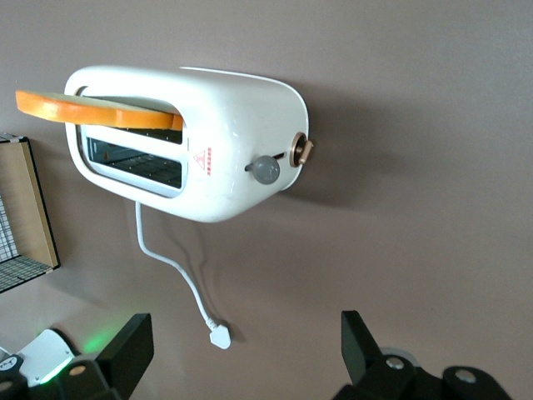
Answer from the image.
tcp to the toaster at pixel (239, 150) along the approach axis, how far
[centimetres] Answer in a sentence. To be level with the toaster at pixel (239, 150), the gripper must still advance 12 centimeters.
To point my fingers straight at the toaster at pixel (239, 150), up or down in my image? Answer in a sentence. In the wrist camera frame, the gripper points at the toaster at pixel (239, 150) by going up.
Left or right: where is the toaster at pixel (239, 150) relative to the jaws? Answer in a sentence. The toaster at pixel (239, 150) is positioned to the gripper's left.
